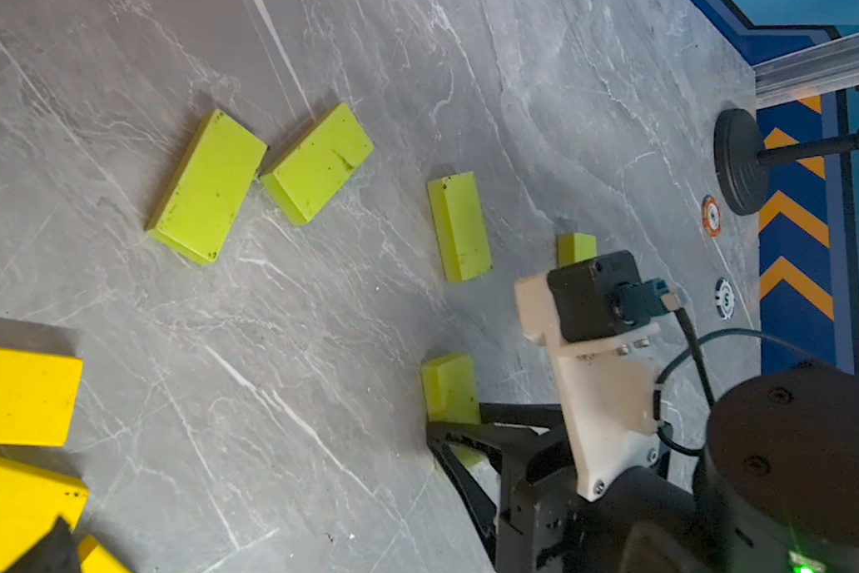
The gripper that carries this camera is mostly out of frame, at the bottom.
Along the camera's viewing axis, the held block is 32.1 cm out.
With respect to the fingers, the held block is located on the right.
